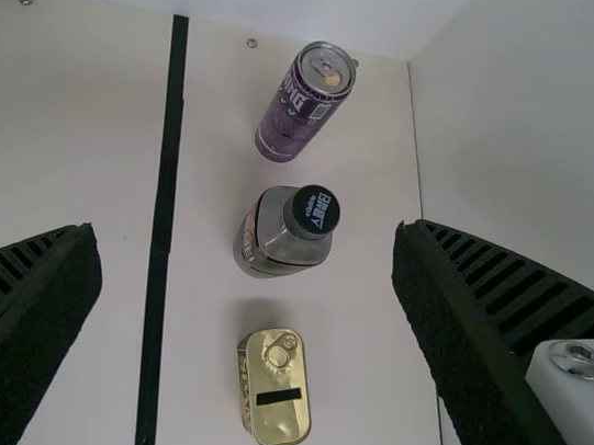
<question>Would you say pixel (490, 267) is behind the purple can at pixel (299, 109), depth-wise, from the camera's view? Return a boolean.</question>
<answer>False</answer>
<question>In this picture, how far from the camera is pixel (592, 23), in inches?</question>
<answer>Approximately 14.0 inches.</answer>
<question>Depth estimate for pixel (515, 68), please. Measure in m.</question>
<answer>Approximately 0.427 meters.</answer>
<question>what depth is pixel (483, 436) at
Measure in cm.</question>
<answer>Approximately 6.8 centimeters.</answer>
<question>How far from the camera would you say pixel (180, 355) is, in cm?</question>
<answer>Approximately 41.5 centimeters.</answer>
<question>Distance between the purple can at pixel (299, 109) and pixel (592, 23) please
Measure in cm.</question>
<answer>Approximately 24.9 centimeters.</answer>
